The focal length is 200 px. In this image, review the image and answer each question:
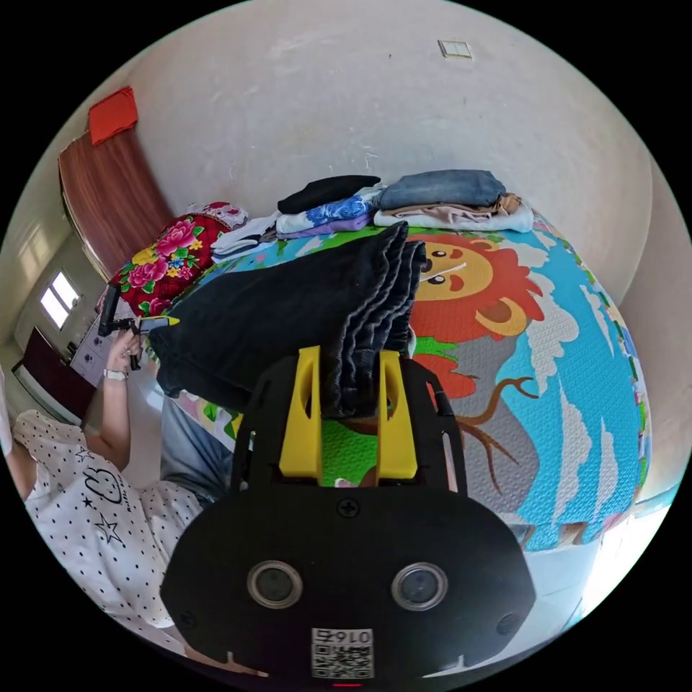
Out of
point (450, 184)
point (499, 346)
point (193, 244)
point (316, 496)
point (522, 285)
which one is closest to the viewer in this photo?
point (316, 496)

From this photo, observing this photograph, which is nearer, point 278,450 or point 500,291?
point 278,450

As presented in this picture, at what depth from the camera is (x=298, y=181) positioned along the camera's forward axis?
0.984m

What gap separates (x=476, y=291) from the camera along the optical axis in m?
0.356

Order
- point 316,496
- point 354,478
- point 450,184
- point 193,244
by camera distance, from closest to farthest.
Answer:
point 316,496
point 354,478
point 450,184
point 193,244

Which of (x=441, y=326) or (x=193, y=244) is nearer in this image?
(x=441, y=326)

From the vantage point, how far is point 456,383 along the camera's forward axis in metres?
0.262

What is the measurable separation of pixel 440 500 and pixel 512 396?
0.875 ft

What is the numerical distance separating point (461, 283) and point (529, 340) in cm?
18.7

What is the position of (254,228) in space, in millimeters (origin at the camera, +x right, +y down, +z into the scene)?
(-520, -680, 919)

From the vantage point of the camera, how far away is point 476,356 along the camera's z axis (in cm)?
27.5

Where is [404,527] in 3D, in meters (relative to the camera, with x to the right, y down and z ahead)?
(0.015, 0.045, 0.040)

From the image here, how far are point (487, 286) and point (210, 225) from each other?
160.4 centimetres

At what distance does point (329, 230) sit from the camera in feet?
2.555

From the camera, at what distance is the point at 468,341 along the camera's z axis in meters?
0.296

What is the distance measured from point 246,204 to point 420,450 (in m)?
1.805

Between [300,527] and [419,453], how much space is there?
0.148ft

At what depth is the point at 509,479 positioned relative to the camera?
0.164m

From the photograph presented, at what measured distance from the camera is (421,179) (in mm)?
640

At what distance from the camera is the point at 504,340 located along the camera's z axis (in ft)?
0.898

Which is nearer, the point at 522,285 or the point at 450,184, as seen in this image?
the point at 522,285

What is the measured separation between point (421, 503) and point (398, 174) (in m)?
1.264

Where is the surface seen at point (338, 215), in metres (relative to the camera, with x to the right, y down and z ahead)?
(-0.041, -0.531, 0.681)
